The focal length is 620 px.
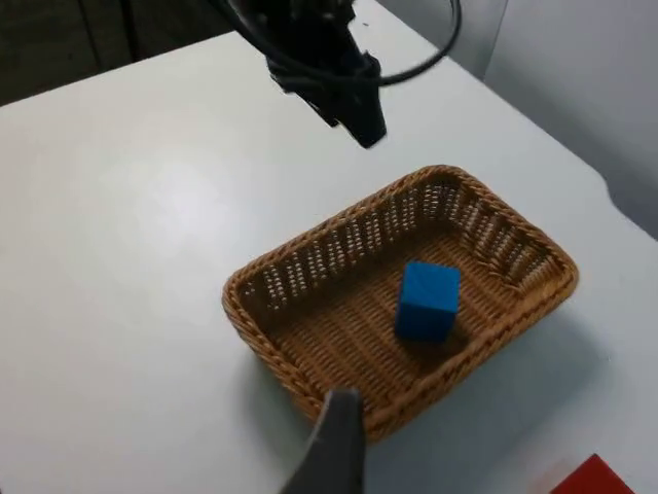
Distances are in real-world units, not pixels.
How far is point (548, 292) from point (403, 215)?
167 millimetres

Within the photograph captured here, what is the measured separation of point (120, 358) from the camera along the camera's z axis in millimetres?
566

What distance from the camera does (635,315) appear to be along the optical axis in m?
0.64

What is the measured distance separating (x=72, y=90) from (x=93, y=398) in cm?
43.4

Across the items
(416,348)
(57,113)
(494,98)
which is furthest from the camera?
(494,98)

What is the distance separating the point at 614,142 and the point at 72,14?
1844 millimetres

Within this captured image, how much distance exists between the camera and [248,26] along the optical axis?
15.90 inches

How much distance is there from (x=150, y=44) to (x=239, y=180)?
1415 mm

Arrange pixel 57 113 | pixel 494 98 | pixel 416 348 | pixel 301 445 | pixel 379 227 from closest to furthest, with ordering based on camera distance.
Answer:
1. pixel 301 445
2. pixel 416 348
3. pixel 379 227
4. pixel 57 113
5. pixel 494 98

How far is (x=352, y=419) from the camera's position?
3.98 inches

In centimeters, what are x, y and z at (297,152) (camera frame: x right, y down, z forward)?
(-3.6, -13.5, 75.4)

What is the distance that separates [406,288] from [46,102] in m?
0.52

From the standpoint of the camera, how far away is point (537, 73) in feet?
2.77

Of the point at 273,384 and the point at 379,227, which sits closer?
the point at 273,384

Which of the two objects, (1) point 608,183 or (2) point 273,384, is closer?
(2) point 273,384

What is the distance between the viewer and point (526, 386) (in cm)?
58.2

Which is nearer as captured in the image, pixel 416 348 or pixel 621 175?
pixel 416 348

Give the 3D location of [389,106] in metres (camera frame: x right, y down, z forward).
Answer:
(0.080, -0.208, 0.823)

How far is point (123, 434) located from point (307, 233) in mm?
237

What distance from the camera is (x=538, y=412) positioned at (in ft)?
1.86

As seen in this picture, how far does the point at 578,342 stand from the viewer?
0.62 metres

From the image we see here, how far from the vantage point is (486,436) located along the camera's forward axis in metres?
0.55

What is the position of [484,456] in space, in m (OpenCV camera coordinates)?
(0.133, 0.163, 0.537)
